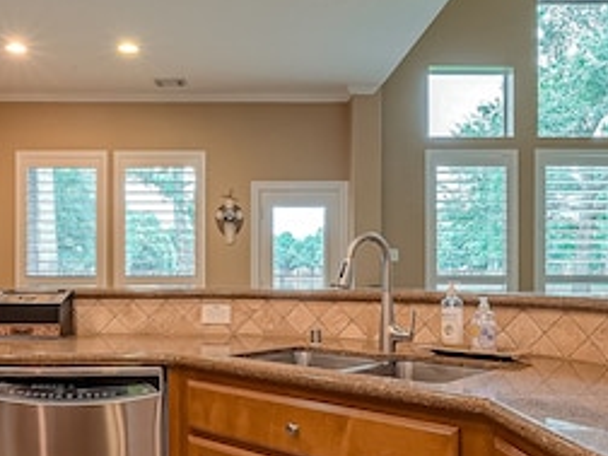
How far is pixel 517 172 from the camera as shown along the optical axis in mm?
5915

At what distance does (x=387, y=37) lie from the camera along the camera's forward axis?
4644 mm

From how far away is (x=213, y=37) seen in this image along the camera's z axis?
449cm

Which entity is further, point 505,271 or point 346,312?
point 505,271

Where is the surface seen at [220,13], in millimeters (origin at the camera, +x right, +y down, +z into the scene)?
(-574, -1376, 4080)

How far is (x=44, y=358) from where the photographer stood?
1.87 metres

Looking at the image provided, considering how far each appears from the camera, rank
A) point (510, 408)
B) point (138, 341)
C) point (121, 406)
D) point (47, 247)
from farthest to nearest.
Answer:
point (47, 247) > point (138, 341) > point (121, 406) > point (510, 408)

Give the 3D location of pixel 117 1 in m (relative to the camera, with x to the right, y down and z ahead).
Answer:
(-1.17, -1.38, 3.78)

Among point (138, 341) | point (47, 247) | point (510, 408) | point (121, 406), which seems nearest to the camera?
point (510, 408)

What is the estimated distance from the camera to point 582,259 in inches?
232

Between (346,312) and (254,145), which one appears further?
(254,145)

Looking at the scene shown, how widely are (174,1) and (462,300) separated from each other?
2.75 m

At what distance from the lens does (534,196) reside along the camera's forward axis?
5906 millimetres

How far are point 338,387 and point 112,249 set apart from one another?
4540 mm

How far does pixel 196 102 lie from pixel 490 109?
2.73 m

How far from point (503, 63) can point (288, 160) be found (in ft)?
6.95

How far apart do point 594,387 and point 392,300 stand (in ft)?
2.60

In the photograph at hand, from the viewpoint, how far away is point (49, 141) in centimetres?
565

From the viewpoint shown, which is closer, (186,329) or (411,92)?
(186,329)

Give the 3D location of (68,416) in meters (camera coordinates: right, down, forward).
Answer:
(-0.74, 0.59, 1.82)

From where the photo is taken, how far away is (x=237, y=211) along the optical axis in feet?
19.0

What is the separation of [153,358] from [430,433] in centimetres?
91

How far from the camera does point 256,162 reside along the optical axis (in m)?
5.87
